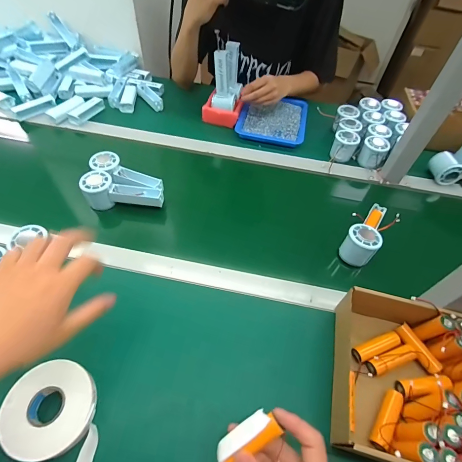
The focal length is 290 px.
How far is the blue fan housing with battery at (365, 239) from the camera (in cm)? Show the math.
Edge pixels: (385, 207), (346, 264)
Actual size ≈ 13.0 cm
Size in pixels = √((385 - 346)² + (264 - 207)²) = 69 px
Depth = focal length × actual size / size in pixels = 290 × 13.0 / 69 = 54.6 cm
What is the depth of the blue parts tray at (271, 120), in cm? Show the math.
Edge pixels: (235, 125), (306, 125)
Actual size ≈ 19.6 cm
Size in pixels = 306 - 235 = 71 px
Depth = focal length × actual size / size in pixels = 290 × 19.6 / 71 = 80.1 cm
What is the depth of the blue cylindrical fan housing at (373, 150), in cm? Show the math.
Edge pixels: (380, 137), (367, 168)
Actual size ≈ 8.3 cm
Size in pixels = √((380 - 367)² + (168 - 137)²) = 34 px
Depth = focal length × actual size / size in pixels = 290 × 8.3 / 34 = 70.8 cm
